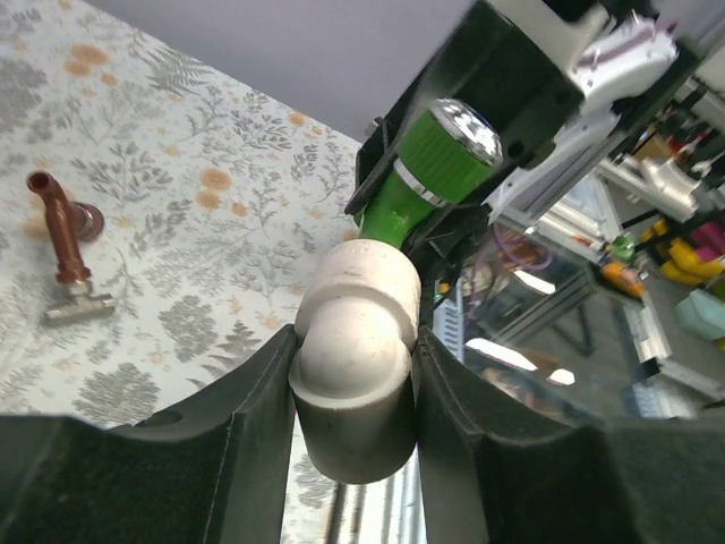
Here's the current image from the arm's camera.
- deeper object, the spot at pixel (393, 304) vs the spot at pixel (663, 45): The spot at pixel (663, 45).
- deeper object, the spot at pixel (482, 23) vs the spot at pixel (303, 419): The spot at pixel (482, 23).
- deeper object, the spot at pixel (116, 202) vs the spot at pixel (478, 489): The spot at pixel (116, 202).
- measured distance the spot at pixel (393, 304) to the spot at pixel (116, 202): 471 millimetres.
